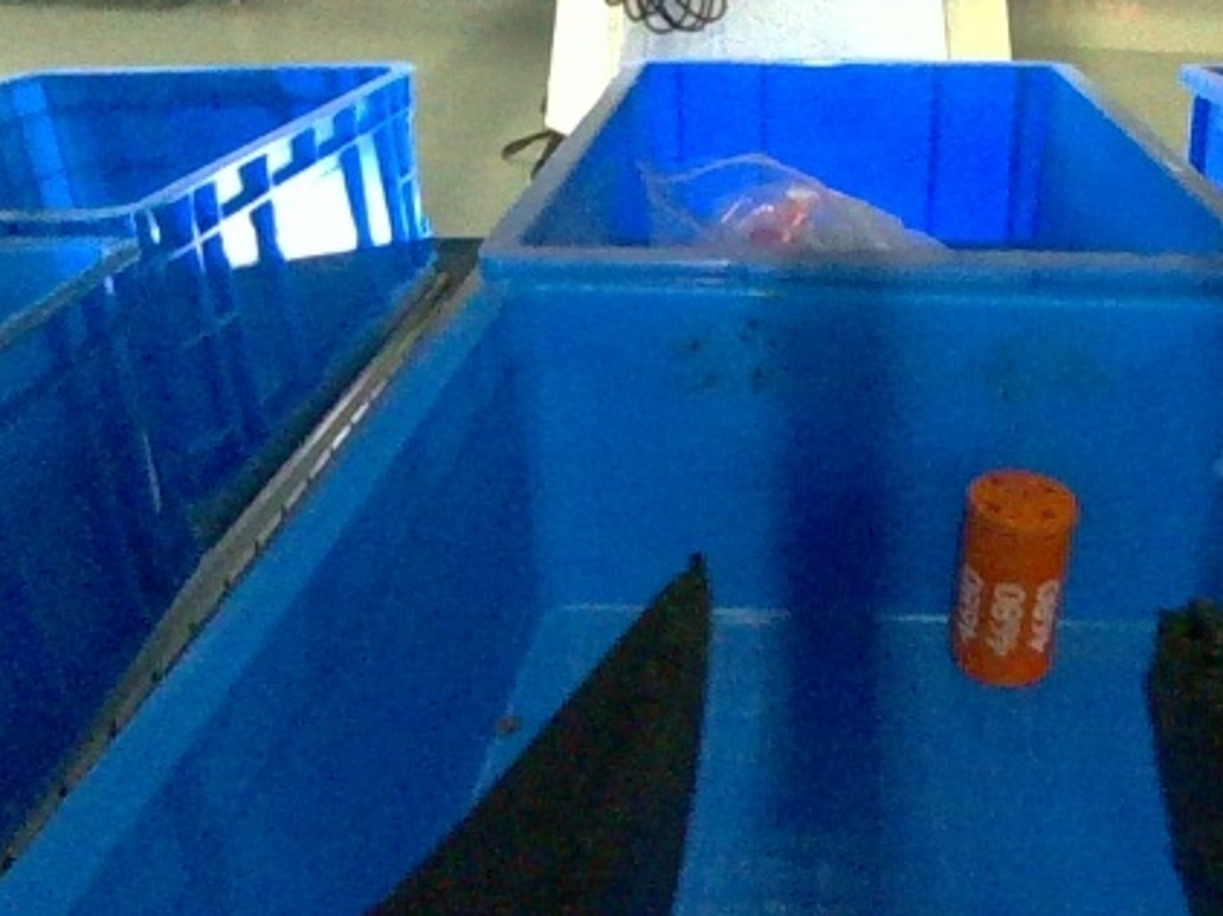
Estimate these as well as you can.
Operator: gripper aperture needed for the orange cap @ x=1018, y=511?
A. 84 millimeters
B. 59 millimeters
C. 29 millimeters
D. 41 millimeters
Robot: D. 41 millimeters
